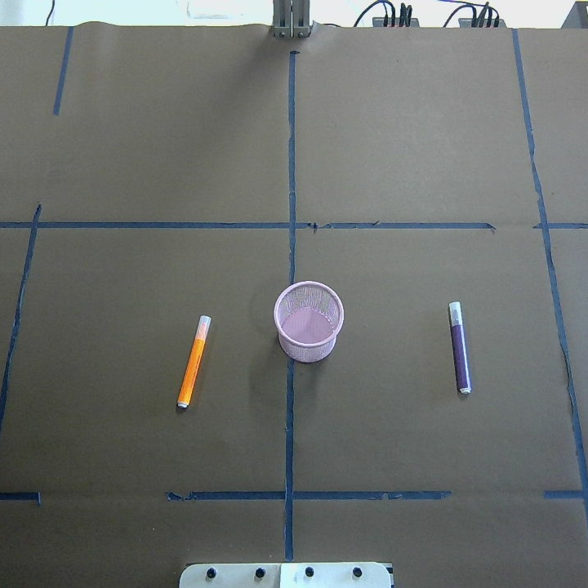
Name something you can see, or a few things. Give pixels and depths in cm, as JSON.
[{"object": "aluminium frame post", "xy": [291, 18], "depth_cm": 98.8}]
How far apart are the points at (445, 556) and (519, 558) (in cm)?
9.6
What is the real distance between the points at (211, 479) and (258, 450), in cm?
7.3
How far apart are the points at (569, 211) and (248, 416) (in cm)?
59.5
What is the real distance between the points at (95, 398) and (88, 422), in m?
0.033
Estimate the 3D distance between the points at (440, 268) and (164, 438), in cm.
47.5
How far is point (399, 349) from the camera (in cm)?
82.8
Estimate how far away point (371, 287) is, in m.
0.863
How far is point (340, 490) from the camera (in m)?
0.760
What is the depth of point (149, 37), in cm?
103.2
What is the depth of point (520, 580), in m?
0.726
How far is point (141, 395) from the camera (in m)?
0.802
